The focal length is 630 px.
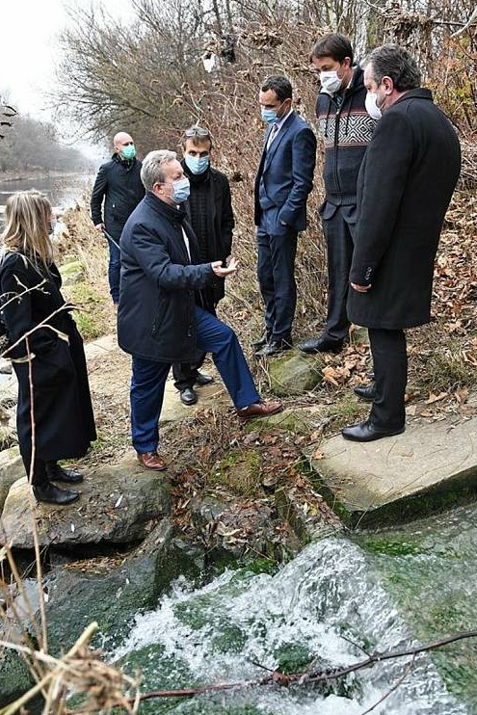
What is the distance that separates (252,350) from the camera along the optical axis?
5272 mm

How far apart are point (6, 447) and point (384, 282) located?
13.3 ft

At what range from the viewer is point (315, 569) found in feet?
10.00

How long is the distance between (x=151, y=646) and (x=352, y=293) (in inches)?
82.4

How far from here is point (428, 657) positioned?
2433mm

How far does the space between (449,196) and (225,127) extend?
16.4ft

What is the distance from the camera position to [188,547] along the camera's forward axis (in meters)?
3.58

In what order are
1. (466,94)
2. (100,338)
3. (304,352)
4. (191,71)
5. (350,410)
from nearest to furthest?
(350,410) → (304,352) → (466,94) → (100,338) → (191,71)

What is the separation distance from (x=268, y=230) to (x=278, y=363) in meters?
1.01

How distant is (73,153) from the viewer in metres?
72.7

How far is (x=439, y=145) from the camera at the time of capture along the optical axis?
302 cm

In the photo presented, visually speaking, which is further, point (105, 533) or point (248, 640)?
point (105, 533)

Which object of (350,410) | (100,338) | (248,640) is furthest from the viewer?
(100,338)

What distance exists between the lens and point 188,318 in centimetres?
376

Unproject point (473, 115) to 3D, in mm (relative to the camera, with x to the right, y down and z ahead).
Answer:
(2407, -2482, 6440)

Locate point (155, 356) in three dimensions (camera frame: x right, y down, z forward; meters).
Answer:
(-0.49, -0.01, 3.68)

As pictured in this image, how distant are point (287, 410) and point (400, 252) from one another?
1507 millimetres

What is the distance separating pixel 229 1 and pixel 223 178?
497 inches

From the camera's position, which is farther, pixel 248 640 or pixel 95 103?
pixel 95 103

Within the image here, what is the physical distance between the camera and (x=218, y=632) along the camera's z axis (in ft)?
9.74

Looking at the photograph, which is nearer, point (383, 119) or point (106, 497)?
point (383, 119)

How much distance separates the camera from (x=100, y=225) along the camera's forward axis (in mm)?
7434

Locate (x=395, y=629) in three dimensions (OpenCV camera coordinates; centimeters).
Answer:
(65, 113, 260)
